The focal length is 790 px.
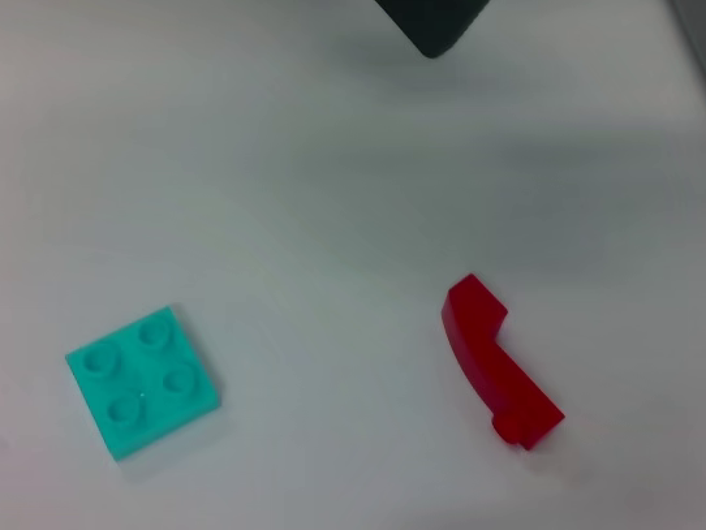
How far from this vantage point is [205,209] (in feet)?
0.815

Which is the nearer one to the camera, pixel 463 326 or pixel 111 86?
pixel 463 326

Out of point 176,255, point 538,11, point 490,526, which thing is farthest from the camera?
point 538,11

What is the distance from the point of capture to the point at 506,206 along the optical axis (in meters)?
0.255

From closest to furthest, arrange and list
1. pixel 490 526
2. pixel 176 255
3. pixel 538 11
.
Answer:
1. pixel 490 526
2. pixel 176 255
3. pixel 538 11

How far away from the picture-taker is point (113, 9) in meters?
0.286

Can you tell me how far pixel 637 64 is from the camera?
0.286 m

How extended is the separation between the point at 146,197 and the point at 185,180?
1.4 centimetres

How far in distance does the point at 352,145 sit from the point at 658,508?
0.464ft

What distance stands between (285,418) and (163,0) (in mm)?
165

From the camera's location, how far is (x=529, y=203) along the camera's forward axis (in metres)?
0.256

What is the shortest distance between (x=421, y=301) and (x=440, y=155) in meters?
0.055

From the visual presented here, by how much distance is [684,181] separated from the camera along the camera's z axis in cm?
26.3

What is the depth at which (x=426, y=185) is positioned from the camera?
25.7 centimetres

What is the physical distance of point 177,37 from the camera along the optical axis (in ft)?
0.925

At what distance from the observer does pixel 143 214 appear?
0.808 feet

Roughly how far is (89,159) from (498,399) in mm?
149

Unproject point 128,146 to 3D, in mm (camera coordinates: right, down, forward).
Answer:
(-74, -39, 258)

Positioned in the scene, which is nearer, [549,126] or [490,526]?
[490,526]

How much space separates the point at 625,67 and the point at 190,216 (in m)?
0.163

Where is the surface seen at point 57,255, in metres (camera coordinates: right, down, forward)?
(-0.089, -0.003, 0.238)

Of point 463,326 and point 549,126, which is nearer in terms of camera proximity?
point 463,326

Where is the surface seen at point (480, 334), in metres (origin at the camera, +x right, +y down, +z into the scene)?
(0.035, 0.019, 0.220)
